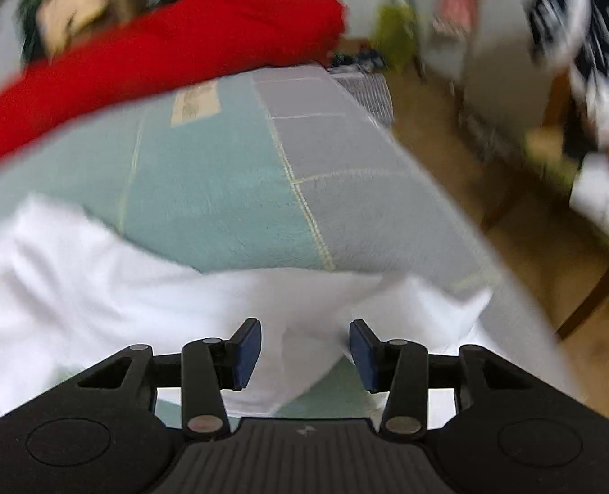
> How distant is the point at <268, 44> from the point at <94, 78>?
Options: 55.6 cm | 95.3 cm | 163.4 cm | 32.4 cm
32.4 cm
> How distant is the point at <97, 231> from the point at <261, 303>?
Options: 18.8 cm | 10.7 cm
18.8 cm
> How distant is the point at <425, 158> from the point at <356, 233>?
Options: 49.0 cm | 22.3 cm | 10.2 cm | 107.6 cm
107.6 cm
> Which is nearer to the camera, would you say: the point at <425, 158> or the point at <94, 78>?
Options: the point at <94, 78> | the point at <425, 158>
the point at <94, 78>
> depth check: the point at <261, 303> vs the point at <356, 233>, which is farther
Options: the point at <356, 233> | the point at <261, 303>
the point at <356, 233>
> Determine whether the point at <268, 44> is positioned at a distance of less than 72 cm from the camera.
Options: Yes | No
Yes
> depth check: the point at <97, 231> vs the point at <165, 282>, which is farther
Options: the point at <165, 282> | the point at <97, 231>
the point at <97, 231>
